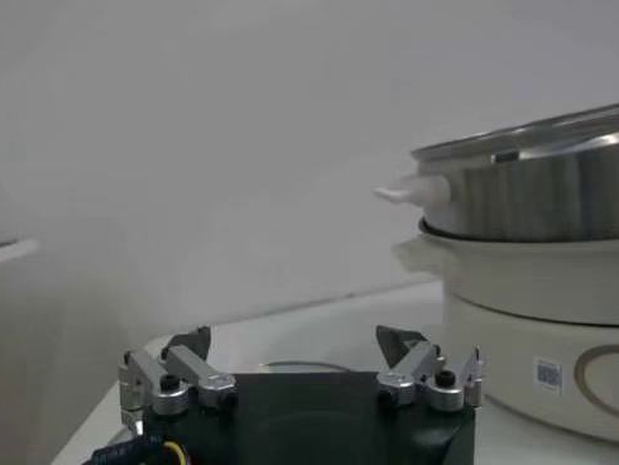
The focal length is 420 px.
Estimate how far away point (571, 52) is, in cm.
61.5
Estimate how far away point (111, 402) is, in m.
0.52
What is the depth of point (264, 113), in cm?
65.6
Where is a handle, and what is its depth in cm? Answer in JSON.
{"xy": [425, 191], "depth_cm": 33.5}
